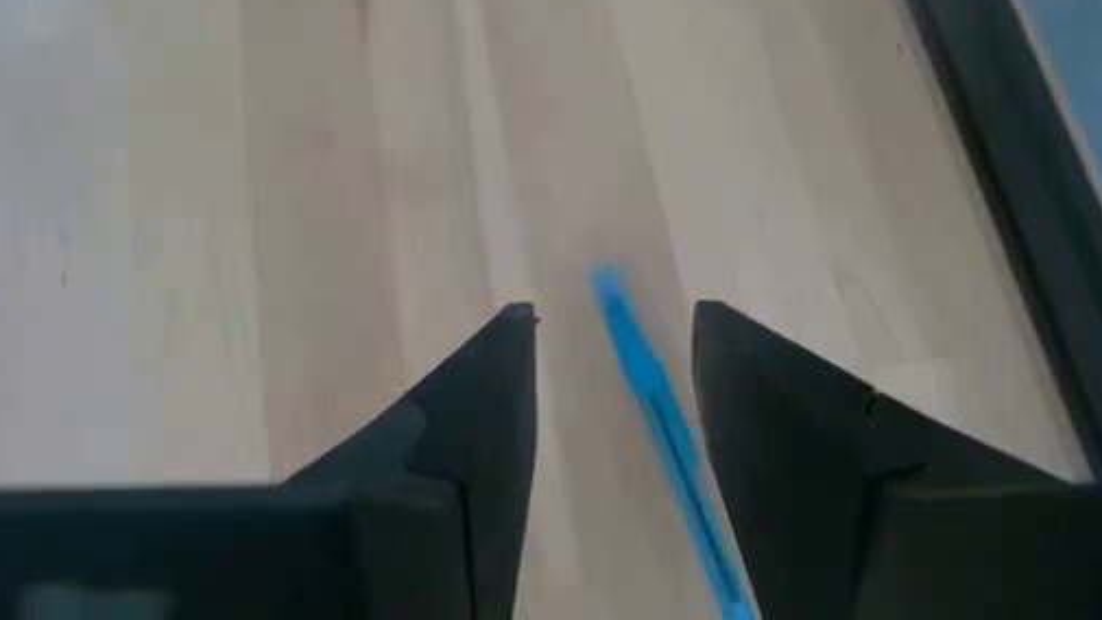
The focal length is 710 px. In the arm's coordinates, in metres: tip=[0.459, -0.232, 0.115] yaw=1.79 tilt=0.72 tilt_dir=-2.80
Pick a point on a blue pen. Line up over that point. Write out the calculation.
Blue pen: at (642, 367)
Where the gripper would land: (618, 418)
Error right in the image ≈ 0.009 m
Error up in the image ≈ 0.016 m
Image right, in the arm's axes = (cos(yaw), sin(yaw)) = (cos(1.79), sin(1.79)) = (-0.217, 0.976)
Image up, in the arm's axes = (-sin(yaw), cos(yaw)) = (-0.976, -0.217)
Move = error right * image right + error up * image up = 0.009 * (-0.217, 0.976) + 0.016 * (-0.976, -0.217) = (-0.018, 0.005) m
Goal = tip + move = (0.459, -0.232) + (-0.018, 0.005) = (0.441, -0.227) m
Length of the move = sqrt((-0.018)^2 + 0.005^2) = 0.019 m
Lined up before the move (within 0.02 m)? 0.019 < 0.02, so yes
